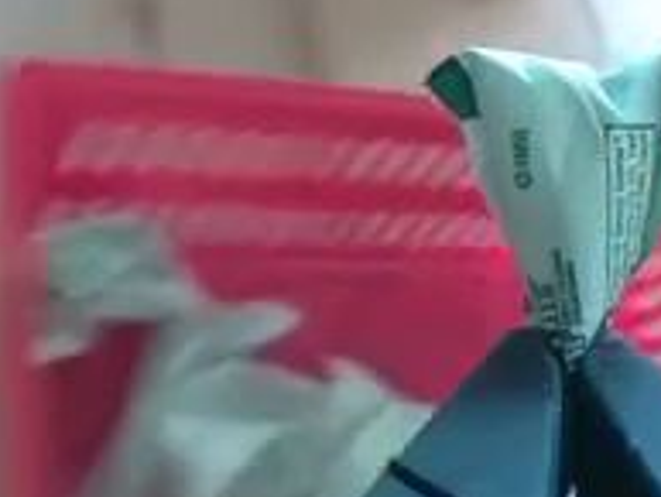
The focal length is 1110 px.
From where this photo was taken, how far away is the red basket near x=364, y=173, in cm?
Roughly 22.9 cm from the viewpoint.
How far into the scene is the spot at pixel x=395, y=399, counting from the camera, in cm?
I'd say 24.2 cm.
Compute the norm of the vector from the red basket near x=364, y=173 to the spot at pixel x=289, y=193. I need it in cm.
They're about 1.6 cm apart.
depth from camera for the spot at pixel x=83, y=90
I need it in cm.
Depth: 18.9 cm.
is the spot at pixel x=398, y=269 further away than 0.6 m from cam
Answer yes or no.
No
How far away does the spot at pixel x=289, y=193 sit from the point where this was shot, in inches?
Maybe 9.0 in.
